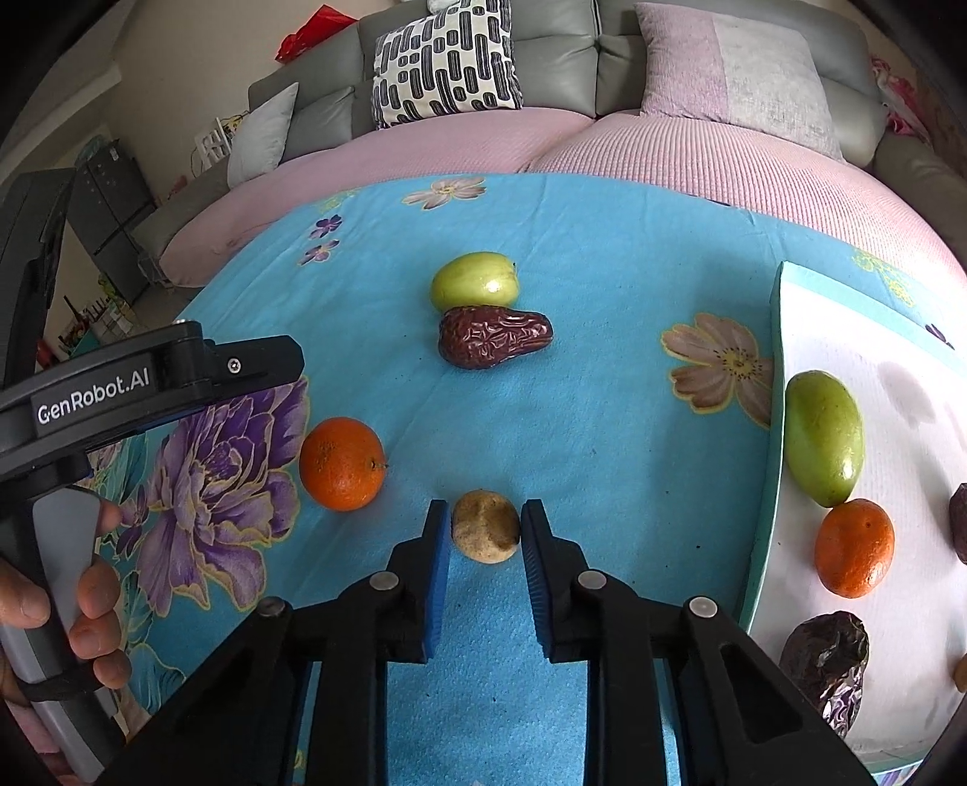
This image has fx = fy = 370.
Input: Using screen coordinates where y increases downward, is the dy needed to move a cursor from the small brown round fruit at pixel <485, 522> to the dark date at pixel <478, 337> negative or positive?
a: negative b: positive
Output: a
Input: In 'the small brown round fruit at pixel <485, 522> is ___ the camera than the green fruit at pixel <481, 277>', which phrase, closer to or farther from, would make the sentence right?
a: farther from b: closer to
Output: b
